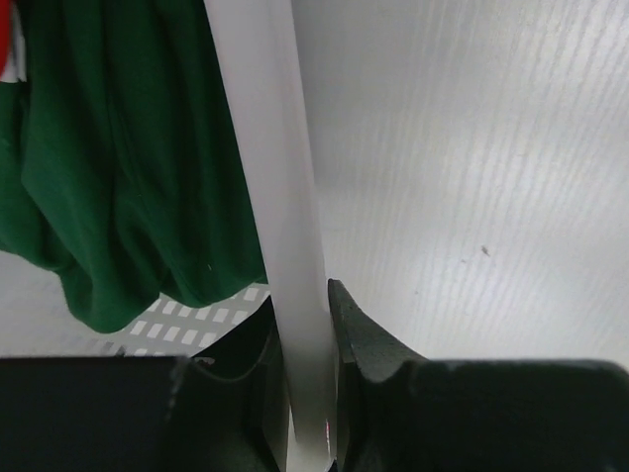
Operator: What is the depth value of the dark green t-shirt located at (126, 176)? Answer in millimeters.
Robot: Approximately 141 millimeters.
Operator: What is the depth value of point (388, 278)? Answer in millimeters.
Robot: Approximately 235 millimeters.
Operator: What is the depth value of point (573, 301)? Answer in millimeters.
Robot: Approximately 206 millimeters.
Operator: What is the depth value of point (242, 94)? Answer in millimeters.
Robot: Approximately 73 millimeters.
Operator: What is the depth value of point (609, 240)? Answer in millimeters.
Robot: Approximately 179 millimeters.
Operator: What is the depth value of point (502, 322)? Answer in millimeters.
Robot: Approximately 229 millimeters.
